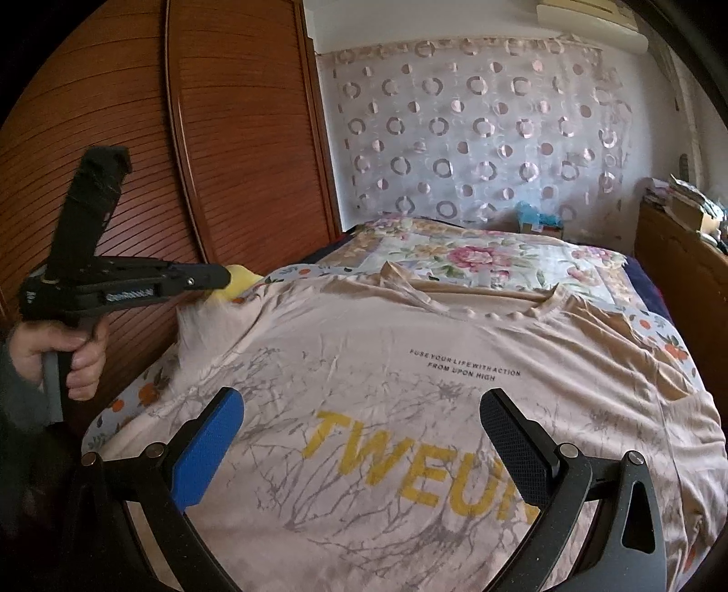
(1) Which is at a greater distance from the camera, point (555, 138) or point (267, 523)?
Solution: point (555, 138)
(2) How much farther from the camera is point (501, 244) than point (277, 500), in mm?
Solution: 982 mm
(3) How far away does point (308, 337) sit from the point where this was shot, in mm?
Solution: 367 mm
